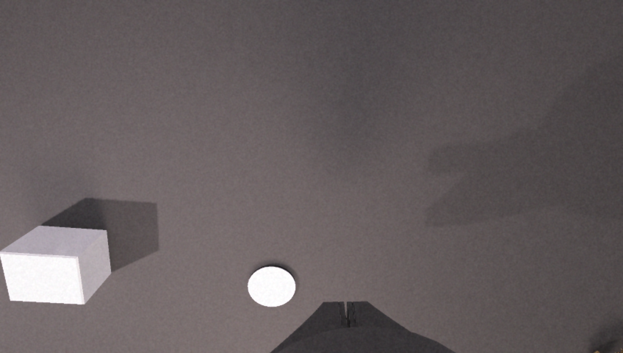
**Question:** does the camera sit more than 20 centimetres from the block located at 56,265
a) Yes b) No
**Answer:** b) No

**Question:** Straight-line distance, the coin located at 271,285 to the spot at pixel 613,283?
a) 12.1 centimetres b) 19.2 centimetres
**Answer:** b) 19.2 centimetres

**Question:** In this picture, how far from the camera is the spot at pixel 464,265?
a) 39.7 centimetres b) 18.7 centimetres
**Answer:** b) 18.7 centimetres

